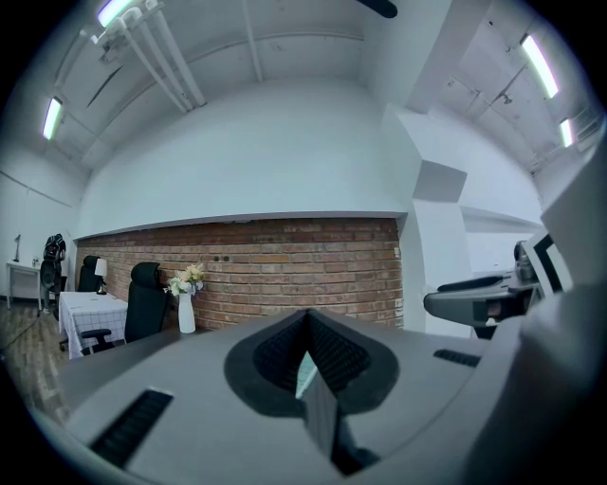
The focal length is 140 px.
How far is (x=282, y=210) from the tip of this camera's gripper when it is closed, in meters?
0.638

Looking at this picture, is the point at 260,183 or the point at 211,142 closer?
the point at 260,183

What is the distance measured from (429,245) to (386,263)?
0.258 m

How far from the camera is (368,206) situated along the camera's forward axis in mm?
699

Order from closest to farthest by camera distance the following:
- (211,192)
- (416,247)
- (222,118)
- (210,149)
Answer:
(416,247), (211,192), (210,149), (222,118)

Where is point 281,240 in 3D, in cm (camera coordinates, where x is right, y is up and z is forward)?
(-13.7, 1.4, 81.1)

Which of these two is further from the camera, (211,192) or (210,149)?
(210,149)

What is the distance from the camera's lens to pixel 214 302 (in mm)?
747

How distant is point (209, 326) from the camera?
0.717 metres

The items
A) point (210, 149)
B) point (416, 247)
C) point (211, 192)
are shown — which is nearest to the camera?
point (416, 247)

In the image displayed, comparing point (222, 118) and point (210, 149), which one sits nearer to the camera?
point (210, 149)

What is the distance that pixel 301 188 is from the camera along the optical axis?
0.720 m

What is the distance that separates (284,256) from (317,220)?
0.283 meters

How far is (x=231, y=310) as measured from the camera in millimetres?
738

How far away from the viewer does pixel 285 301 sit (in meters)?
0.745

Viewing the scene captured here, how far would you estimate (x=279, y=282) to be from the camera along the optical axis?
0.766 metres

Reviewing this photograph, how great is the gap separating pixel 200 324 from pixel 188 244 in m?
0.533

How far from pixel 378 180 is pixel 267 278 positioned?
842 millimetres

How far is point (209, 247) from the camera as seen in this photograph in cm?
81.1

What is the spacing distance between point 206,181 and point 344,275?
3.309ft

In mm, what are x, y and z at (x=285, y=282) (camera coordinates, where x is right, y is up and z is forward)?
(-105, -221, 766)

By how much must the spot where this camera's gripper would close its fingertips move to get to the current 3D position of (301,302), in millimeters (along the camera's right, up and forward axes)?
(-30, -274, 633)

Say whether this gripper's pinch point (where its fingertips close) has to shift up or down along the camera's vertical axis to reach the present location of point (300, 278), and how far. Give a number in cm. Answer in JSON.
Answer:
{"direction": "down", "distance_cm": 14.6}

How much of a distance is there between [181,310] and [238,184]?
2.608ft

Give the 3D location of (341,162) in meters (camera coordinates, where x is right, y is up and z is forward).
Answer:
(0.213, 0.466, 0.753)

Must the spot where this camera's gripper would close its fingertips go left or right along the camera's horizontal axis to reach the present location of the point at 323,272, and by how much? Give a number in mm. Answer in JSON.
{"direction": "right", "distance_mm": 95}

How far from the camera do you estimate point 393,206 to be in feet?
2.300
